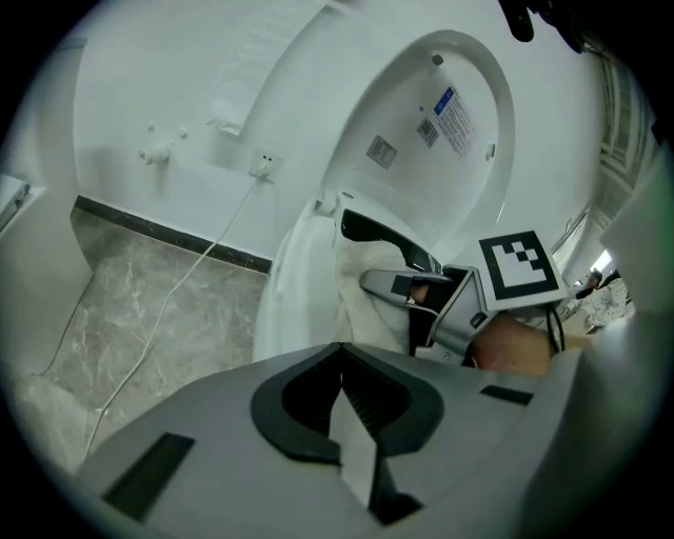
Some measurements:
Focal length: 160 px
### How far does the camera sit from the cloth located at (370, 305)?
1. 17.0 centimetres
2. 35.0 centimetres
1

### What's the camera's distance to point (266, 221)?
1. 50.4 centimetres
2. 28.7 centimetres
1

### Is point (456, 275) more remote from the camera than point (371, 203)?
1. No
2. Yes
1

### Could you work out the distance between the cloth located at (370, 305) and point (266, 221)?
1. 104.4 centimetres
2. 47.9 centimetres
2

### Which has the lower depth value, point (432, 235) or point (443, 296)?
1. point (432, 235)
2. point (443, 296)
2

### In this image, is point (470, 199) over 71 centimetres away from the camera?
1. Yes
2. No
2

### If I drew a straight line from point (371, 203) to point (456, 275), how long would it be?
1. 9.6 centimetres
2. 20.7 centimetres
2

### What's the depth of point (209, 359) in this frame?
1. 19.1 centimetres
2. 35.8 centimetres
2

